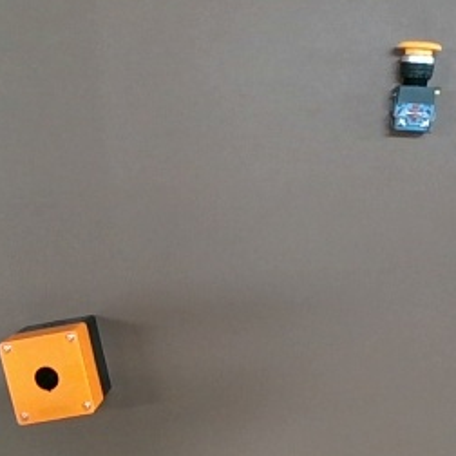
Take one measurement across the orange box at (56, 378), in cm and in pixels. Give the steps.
Actual size ≈ 8.4 cm
Edge pixels: (45, 325), (65, 417)
Apparent size = √((65 − 45)² + (417 − 325)²) = 94 px
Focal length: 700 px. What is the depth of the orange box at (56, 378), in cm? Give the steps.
Depth = focal length × actual size / apparent size = 700 × 8.4 / 94 = 62.6 cm
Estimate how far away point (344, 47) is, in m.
0.630
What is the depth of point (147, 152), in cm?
64.8
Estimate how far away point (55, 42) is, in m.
0.632
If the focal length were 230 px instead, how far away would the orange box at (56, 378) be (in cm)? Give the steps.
Depth = focal length × actual size / apparent size = 230 × 8.4 / 94 = 20.6 cm
